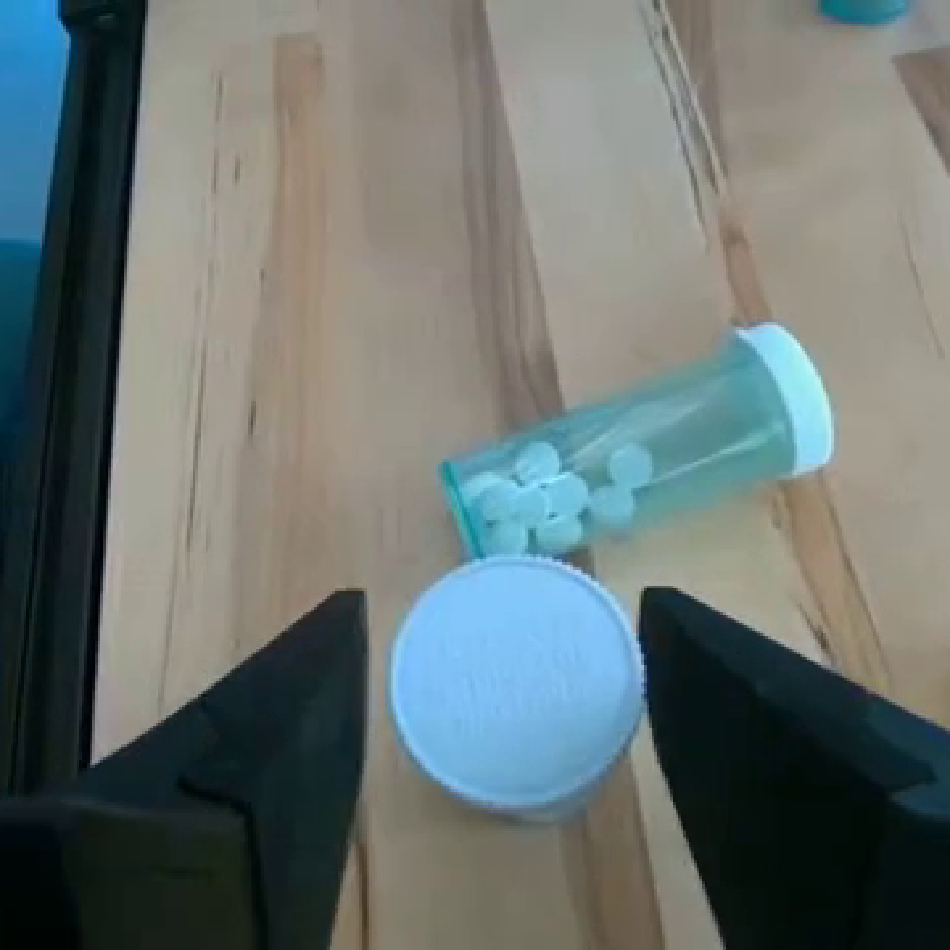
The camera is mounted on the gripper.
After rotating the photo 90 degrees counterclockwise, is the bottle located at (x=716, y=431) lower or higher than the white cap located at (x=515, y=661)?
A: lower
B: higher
B
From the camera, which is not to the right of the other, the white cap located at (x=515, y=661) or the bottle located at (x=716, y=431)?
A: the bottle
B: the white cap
B
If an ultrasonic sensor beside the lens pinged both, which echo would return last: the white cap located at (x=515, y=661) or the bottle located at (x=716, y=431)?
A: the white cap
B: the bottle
B
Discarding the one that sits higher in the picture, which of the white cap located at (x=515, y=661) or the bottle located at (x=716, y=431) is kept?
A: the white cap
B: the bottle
A
